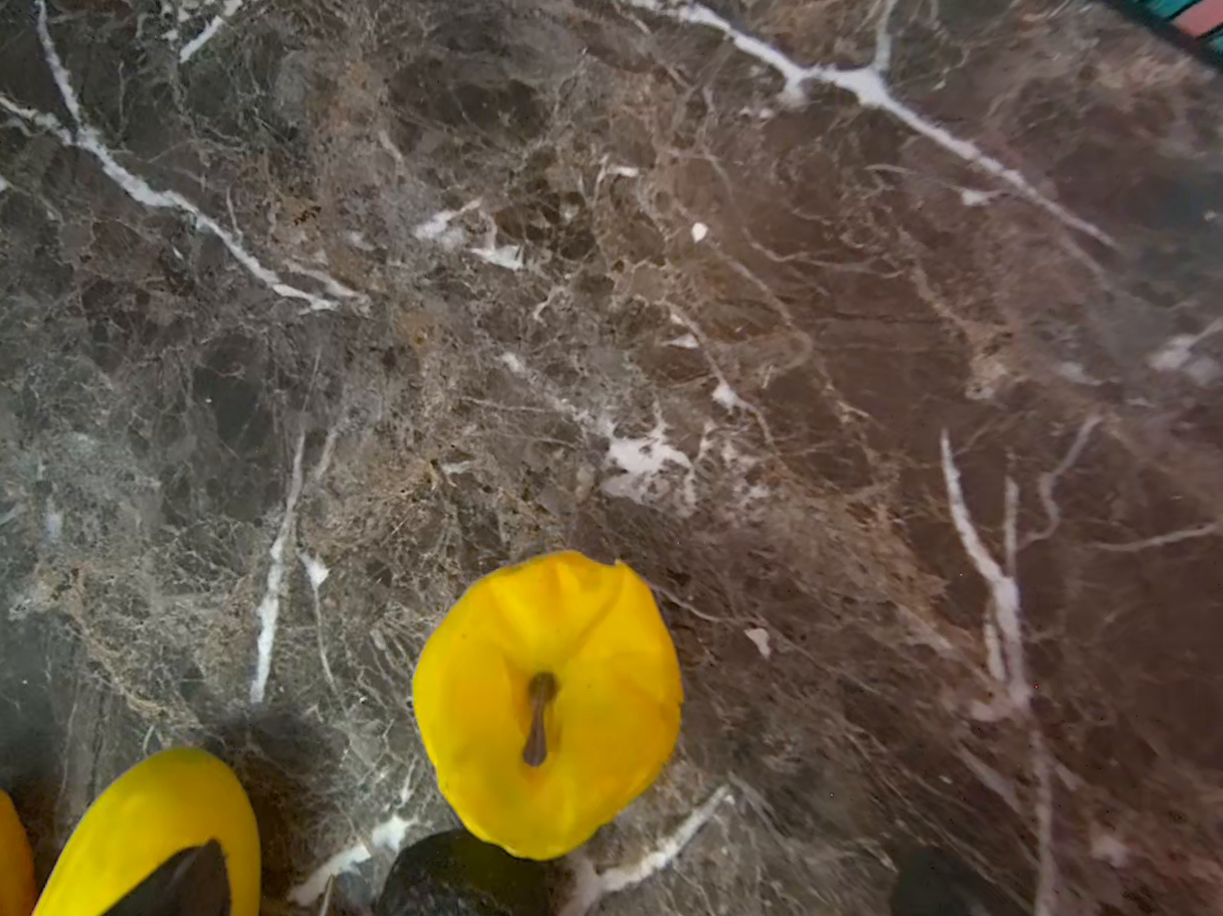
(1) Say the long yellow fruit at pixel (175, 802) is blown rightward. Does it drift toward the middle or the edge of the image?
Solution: The middle.
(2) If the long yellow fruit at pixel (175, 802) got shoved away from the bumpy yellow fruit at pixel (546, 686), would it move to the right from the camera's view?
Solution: No.
